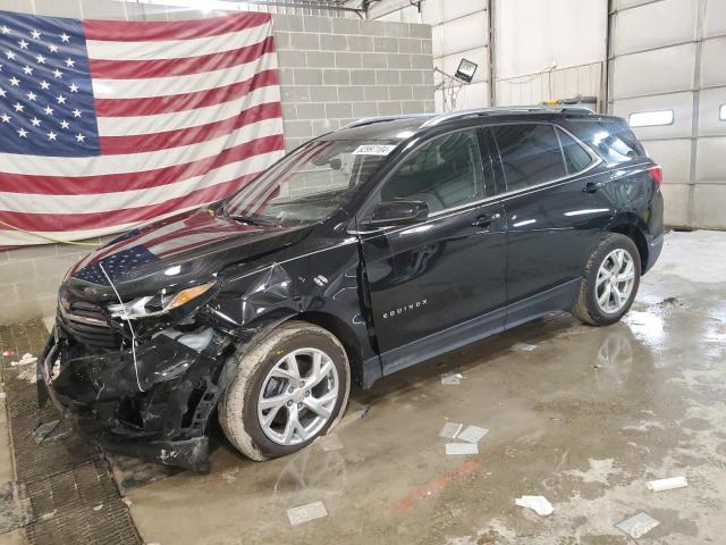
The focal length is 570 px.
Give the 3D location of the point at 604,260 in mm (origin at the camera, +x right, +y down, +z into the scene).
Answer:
(1748, -86, 4129)

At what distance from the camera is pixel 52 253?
5.45m

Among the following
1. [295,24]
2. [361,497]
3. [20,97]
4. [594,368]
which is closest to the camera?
[361,497]

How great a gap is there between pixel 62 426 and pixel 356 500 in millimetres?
1946

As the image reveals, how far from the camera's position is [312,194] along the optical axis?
3504mm

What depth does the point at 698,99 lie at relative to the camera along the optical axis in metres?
8.88

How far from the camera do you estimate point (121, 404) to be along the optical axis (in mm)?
2553

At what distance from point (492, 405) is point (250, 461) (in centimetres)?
140

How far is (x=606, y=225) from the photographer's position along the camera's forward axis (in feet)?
13.4

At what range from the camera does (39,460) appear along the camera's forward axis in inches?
120

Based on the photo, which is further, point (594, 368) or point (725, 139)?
point (725, 139)

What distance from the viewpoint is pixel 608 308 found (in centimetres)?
434

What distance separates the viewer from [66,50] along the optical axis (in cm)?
514

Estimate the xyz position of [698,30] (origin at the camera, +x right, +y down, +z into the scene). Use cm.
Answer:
(512, -370, 870)

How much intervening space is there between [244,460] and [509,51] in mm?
11643

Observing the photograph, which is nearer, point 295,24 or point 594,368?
point 594,368

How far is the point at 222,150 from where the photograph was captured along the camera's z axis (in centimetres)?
609

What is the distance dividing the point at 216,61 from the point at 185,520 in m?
4.79

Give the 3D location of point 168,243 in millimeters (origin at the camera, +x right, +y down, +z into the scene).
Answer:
(-1011, -150, 2961)

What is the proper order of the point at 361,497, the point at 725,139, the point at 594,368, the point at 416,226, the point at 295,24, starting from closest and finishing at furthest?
1. the point at 361,497
2. the point at 416,226
3. the point at 594,368
4. the point at 295,24
5. the point at 725,139

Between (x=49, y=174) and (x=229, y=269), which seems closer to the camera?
(x=229, y=269)

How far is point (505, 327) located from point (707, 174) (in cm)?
725

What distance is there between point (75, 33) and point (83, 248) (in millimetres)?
1969
